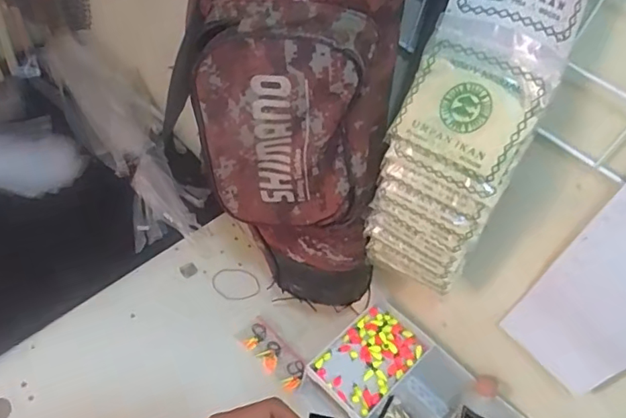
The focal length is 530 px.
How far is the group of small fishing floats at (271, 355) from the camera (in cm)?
73.7
